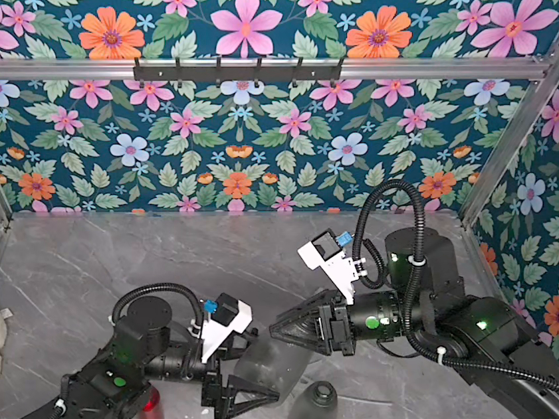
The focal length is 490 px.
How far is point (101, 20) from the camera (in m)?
0.89
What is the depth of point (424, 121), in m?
1.07
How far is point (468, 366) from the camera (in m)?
0.49
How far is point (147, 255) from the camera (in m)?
1.15
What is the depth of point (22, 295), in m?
1.08
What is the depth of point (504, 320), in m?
0.50
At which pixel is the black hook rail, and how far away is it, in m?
(179, 73), 0.943 m
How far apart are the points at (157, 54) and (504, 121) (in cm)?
75.9
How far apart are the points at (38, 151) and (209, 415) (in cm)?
70.2
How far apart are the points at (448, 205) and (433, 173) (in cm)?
12.6
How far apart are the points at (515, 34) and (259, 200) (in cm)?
61.8
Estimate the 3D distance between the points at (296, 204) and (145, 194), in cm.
38.6
